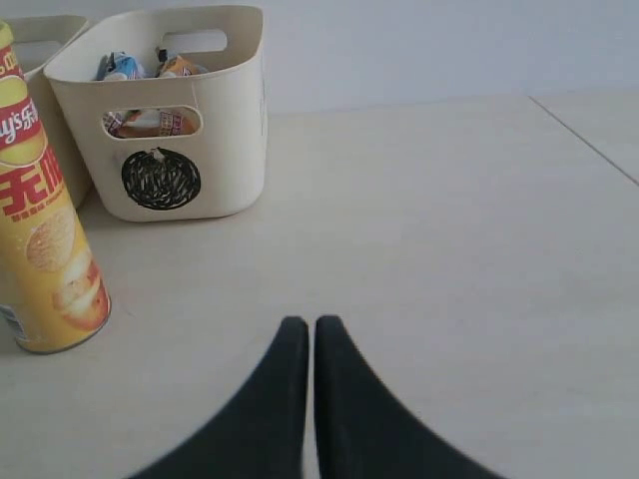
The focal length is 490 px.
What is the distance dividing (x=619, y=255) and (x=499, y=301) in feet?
0.394

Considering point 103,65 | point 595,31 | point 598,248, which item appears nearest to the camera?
point 598,248

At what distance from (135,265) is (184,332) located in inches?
3.83

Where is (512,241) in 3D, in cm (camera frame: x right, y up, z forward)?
(16.6, -2.0, 42.3)

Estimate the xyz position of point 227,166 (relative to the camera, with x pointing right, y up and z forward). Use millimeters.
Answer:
(-81, 47, 437)

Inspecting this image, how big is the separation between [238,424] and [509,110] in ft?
2.159

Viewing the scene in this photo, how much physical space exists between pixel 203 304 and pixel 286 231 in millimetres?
108

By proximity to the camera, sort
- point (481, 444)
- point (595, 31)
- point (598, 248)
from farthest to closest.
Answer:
point (595, 31), point (598, 248), point (481, 444)

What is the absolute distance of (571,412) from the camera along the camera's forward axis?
0.954 ft

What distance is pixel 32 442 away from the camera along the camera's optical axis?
0.291m

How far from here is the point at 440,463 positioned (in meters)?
0.062

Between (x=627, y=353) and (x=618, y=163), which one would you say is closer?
(x=627, y=353)

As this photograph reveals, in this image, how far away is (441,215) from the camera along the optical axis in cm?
46.1

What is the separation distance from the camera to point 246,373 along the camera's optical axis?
12.74 inches

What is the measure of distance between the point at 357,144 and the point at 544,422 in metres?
0.375

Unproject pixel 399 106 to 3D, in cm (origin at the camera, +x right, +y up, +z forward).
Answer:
(11.3, 15.5, 67.9)

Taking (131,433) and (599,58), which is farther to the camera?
(599,58)

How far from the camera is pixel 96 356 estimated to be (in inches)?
13.43

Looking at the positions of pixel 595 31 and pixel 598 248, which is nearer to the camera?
pixel 598 248

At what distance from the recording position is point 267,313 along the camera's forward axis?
36.6 centimetres

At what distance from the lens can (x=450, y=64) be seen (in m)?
0.654

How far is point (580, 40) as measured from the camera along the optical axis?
25.60 inches

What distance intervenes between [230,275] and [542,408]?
241 millimetres
